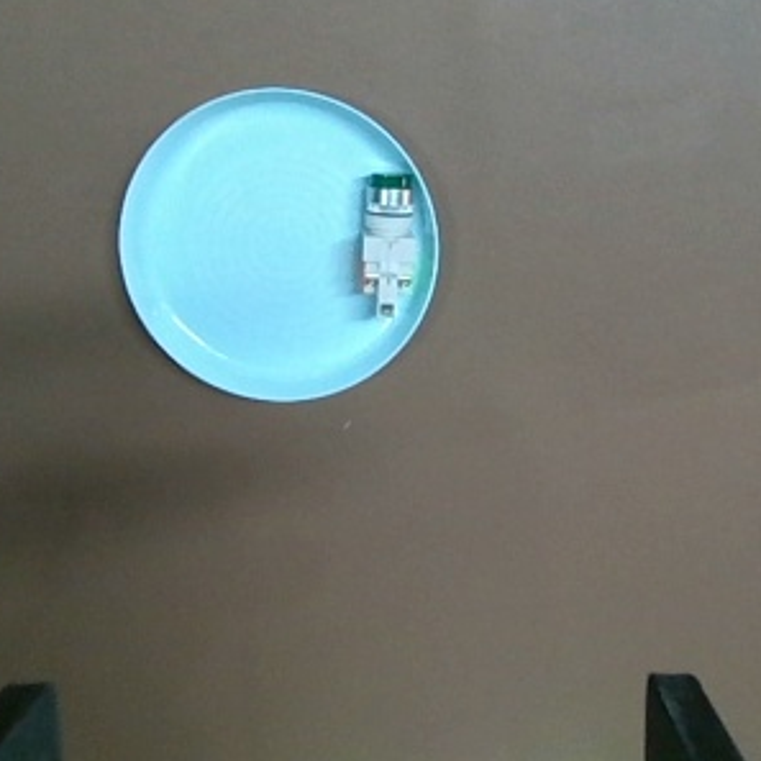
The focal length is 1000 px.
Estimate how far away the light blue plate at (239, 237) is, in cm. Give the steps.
Physical size ≈ 18.5 cm
Opposite edges: (119, 244), (436, 244)
Apparent size = 436 - 119 = 317 px
Distance = focal length * physical size / apparent size = 1000 * 18.5 / 317 = 58.4 cm
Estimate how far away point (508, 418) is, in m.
0.63
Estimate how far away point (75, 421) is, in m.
0.61
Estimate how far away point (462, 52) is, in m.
0.57
